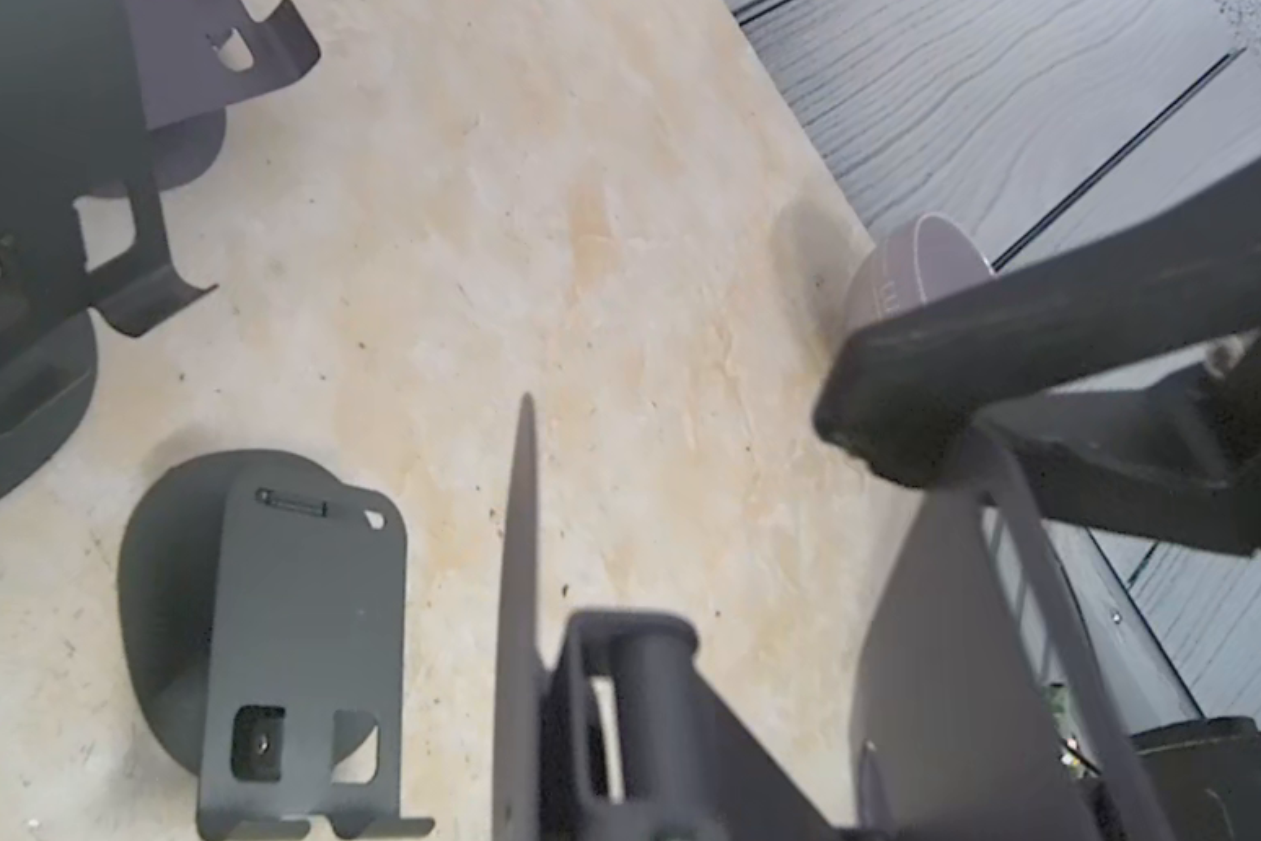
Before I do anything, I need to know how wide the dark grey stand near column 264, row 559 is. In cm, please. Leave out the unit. 6.8
